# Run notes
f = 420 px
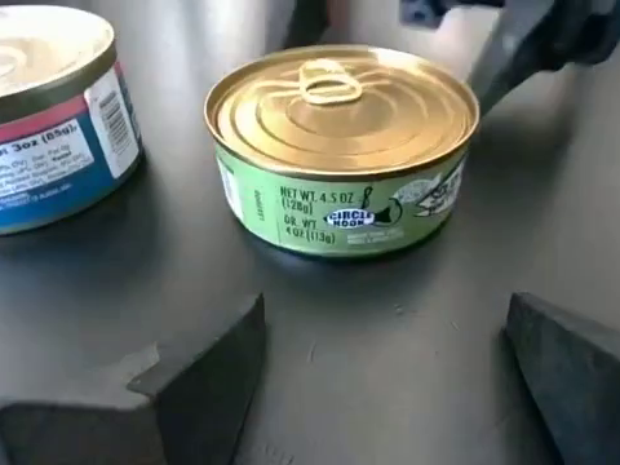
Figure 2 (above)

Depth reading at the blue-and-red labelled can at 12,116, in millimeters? approx. 127 mm
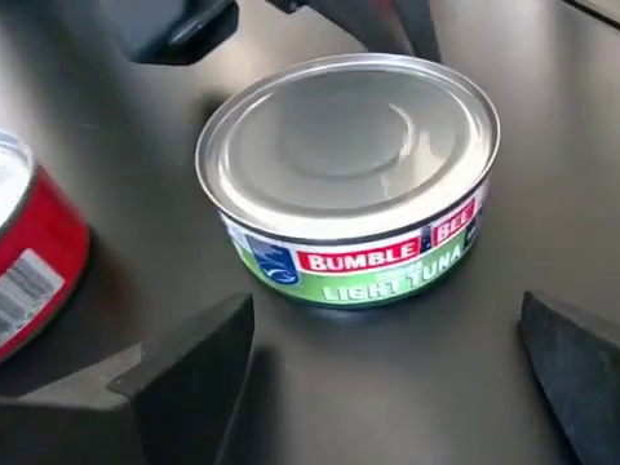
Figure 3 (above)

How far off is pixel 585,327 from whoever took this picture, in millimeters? approx. 77 mm
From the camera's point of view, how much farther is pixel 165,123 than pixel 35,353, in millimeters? approx. 69 mm
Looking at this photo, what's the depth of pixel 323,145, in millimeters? approx. 112 mm
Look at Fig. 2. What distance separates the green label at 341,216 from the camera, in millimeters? approx. 115 mm
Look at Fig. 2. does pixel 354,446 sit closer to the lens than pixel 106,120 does yes
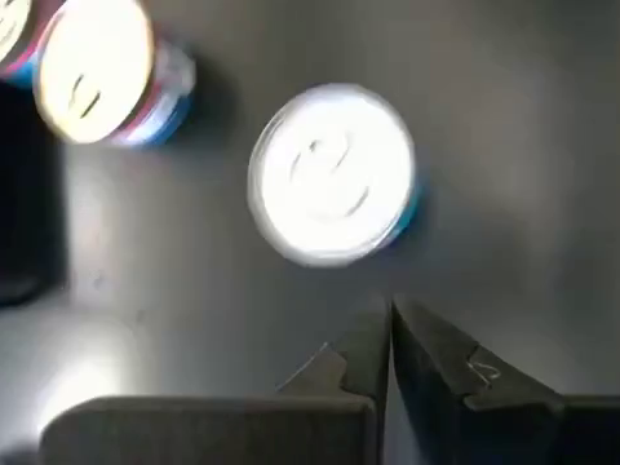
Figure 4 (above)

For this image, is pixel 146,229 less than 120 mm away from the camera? no
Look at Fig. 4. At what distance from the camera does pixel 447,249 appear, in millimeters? approx. 219 mm
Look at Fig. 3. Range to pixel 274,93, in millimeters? approx. 127 mm
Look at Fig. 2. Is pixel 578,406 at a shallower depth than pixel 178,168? yes
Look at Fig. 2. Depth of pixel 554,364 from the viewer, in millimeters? approx. 80 mm
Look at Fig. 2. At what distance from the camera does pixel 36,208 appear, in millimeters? approx. 143 mm
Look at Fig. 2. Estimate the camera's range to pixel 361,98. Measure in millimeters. approx. 130 mm
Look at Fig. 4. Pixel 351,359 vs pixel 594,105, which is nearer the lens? pixel 351,359
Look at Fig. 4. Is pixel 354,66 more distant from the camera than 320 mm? no
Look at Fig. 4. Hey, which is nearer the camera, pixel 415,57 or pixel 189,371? pixel 415,57
